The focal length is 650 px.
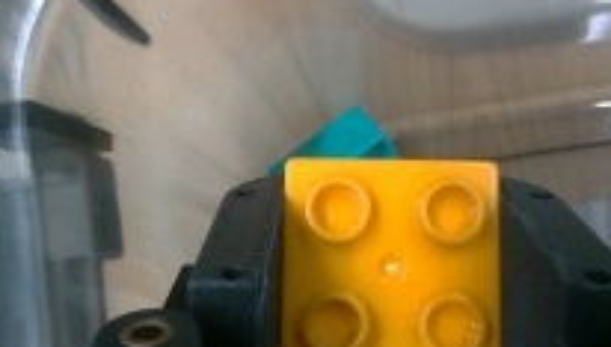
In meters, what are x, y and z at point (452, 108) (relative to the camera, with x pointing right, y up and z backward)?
(0.047, 0.021, -0.204)

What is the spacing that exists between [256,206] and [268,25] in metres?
0.131

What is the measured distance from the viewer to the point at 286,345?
0.099 meters

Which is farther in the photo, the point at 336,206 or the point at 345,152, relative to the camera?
the point at 345,152

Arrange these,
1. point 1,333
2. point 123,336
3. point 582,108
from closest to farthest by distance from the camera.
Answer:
point 123,336
point 1,333
point 582,108

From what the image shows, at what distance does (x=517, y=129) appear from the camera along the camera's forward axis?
0.200 metres

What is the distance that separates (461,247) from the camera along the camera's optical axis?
0.100m

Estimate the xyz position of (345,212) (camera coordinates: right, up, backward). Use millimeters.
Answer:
(6, -6, -102)

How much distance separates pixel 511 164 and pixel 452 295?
0.371 feet

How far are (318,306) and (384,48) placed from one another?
0.129 meters

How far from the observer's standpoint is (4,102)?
8.3cm

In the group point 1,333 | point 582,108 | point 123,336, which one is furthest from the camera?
point 582,108

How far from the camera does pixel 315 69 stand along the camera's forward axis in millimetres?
211

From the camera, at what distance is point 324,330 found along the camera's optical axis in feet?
0.326

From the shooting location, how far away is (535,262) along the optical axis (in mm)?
82

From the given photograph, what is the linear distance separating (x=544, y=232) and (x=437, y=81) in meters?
0.128

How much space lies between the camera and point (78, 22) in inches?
3.56

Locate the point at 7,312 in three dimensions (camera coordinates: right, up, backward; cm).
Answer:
(-4.2, -2.0, -9.1)

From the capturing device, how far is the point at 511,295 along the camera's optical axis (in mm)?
90

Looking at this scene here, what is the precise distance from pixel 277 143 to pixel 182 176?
0.033 meters

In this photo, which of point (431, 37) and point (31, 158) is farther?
point (431, 37)

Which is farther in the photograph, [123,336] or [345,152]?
[345,152]
